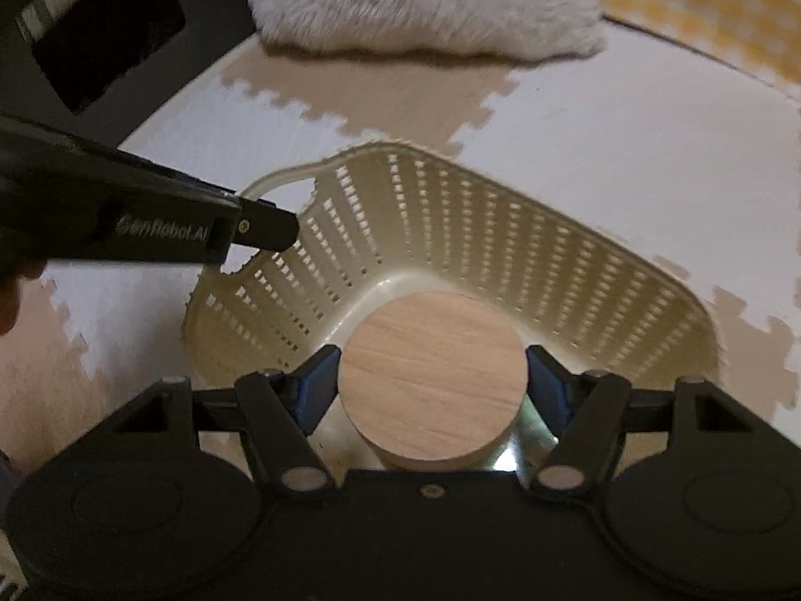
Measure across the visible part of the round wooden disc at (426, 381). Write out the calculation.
Physical size ≈ 5.7 cm
Endpoints: (338, 381), (526, 381)
Size in pixels = 526 − 338 = 188 px
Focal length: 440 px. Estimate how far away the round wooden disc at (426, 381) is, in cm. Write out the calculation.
Depth = focal length × physical size ÷ size in pixels = 440 × 5.7 ÷ 188 = 13.3 cm
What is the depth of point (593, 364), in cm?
21.5
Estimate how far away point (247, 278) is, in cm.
18.5
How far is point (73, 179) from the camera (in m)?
0.06
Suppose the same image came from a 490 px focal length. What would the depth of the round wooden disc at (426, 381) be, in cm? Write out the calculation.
Depth = focal length × physical size ÷ size in pixels = 490 × 5.7 ÷ 188 = 14.9 cm
